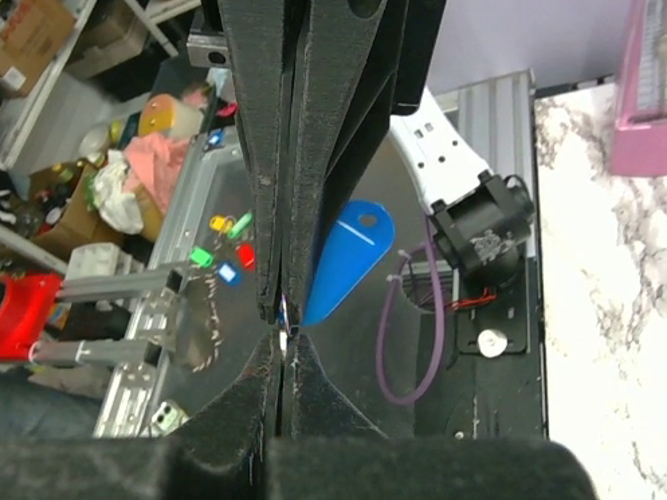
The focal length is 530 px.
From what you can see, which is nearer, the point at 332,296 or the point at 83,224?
the point at 332,296

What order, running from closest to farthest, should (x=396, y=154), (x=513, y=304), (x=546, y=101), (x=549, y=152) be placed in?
(x=513, y=304) < (x=549, y=152) < (x=546, y=101) < (x=396, y=154)

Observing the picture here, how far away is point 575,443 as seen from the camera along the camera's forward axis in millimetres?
468

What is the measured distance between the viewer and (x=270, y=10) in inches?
4.59

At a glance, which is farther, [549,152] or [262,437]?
[549,152]

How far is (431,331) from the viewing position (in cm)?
58.0

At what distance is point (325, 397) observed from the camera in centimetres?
9.5

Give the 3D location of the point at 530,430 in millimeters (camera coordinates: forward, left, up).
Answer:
(489, -183, -169)

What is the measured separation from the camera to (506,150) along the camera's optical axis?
0.66 metres

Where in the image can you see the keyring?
(334, 284)

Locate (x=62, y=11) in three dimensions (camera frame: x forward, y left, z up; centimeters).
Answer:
(211.9, 110.2, 97.0)

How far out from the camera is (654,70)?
49.1 centimetres

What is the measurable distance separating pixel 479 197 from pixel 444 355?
0.600ft

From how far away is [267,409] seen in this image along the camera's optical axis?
0.09 meters

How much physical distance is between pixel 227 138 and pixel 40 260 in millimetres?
1324

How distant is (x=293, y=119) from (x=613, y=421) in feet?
1.52

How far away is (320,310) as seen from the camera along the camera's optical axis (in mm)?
153

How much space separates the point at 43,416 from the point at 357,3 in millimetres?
1096
